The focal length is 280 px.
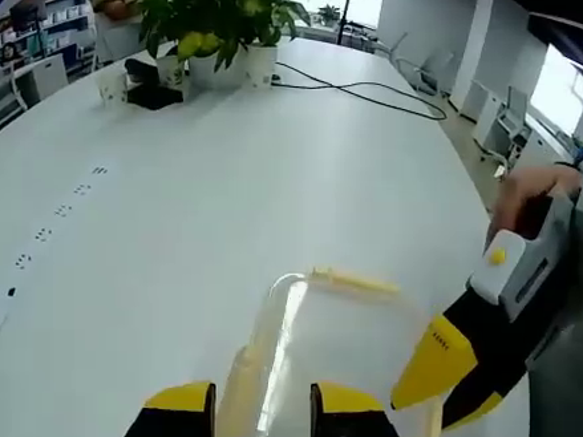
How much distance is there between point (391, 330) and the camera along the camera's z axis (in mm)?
227

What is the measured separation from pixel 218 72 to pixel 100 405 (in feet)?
2.007

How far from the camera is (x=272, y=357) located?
194mm

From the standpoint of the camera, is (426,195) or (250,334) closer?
(250,334)

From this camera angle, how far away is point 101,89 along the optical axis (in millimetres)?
453

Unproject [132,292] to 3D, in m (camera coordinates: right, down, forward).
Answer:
(-0.139, 0.062, 0.211)

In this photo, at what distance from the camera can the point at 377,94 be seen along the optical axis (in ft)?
2.420

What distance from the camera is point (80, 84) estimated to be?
25.75 inches

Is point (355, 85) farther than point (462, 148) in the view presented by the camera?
No

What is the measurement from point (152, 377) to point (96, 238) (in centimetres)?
16.5

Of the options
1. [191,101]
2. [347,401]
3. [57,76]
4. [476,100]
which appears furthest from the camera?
[476,100]

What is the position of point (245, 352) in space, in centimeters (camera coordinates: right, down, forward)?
(-3.4, 10.1, 19.3)

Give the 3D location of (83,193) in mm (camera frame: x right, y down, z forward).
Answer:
(-267, -42, 291)

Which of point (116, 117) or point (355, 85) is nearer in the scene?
point (116, 117)

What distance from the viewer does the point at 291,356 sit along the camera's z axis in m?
0.197

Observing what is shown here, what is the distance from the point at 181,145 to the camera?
0.387 meters

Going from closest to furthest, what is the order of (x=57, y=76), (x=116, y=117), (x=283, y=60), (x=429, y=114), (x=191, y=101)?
(x=116, y=117) → (x=191, y=101) → (x=429, y=114) → (x=283, y=60) → (x=57, y=76)

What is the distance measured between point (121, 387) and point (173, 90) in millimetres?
559

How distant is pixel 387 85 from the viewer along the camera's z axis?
2.834 ft

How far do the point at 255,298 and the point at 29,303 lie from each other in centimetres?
23.0

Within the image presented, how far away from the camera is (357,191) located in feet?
1.188

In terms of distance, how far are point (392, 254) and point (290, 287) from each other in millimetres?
125

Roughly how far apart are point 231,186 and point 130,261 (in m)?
0.148
